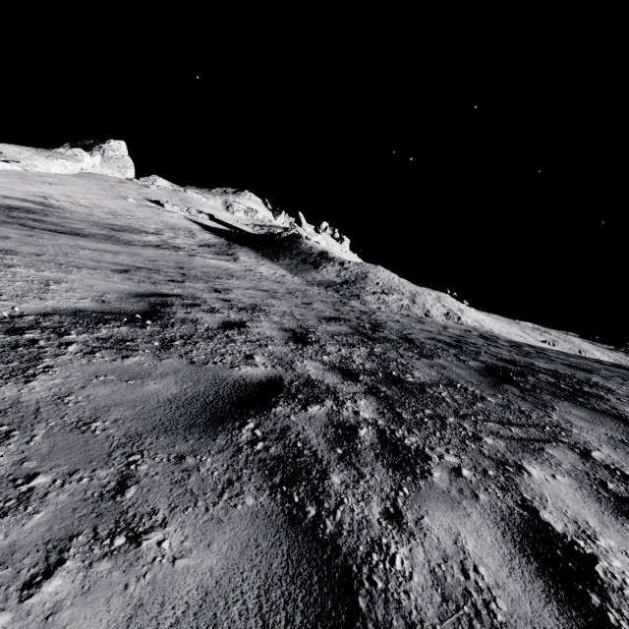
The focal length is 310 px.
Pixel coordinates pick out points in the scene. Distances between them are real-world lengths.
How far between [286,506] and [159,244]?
20783 millimetres

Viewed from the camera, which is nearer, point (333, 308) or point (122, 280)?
point (122, 280)

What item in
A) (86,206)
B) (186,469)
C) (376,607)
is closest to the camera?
(376,607)

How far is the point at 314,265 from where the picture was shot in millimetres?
23484

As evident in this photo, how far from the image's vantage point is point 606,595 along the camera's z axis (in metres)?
1.32

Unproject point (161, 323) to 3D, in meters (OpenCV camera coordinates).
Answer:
(-1.90, 0.12, 3.90)

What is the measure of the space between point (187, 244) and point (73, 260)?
55.6 feet

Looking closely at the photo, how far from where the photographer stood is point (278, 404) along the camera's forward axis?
2396 millimetres

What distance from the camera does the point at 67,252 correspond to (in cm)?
803

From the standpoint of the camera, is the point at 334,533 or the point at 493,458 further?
the point at 493,458

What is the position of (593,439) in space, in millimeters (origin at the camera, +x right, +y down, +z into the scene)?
(2490, 1120, 2811)

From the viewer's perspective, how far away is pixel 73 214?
19922 mm

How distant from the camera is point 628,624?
4.00 ft

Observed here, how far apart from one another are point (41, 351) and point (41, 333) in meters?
0.49

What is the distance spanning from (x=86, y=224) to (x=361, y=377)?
69.0 feet

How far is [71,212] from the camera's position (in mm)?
20312

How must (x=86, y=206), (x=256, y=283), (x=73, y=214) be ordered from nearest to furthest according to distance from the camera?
(x=256, y=283)
(x=73, y=214)
(x=86, y=206)

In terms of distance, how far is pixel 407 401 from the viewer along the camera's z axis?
3090 mm

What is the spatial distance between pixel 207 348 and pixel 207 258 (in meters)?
15.9

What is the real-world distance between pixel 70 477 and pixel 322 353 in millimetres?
3147

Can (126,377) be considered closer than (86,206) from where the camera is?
Yes

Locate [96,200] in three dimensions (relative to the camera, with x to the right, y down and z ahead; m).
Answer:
(-18.48, -9.72, 26.70)

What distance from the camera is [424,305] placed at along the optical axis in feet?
68.6
